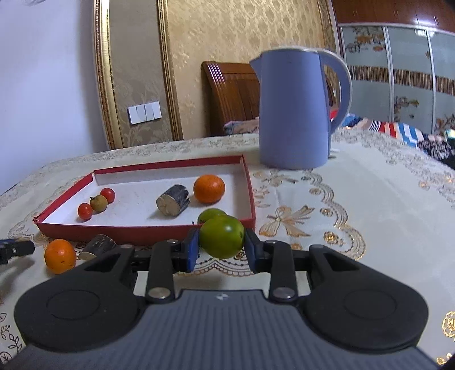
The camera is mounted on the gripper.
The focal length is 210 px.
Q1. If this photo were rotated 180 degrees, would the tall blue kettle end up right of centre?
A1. No

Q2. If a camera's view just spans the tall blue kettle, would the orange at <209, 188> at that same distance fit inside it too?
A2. Yes

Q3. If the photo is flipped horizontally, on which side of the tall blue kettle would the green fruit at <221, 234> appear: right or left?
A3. Right

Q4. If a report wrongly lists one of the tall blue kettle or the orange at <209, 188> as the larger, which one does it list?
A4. The orange

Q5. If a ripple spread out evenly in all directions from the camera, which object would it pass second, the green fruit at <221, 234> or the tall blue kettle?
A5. The tall blue kettle

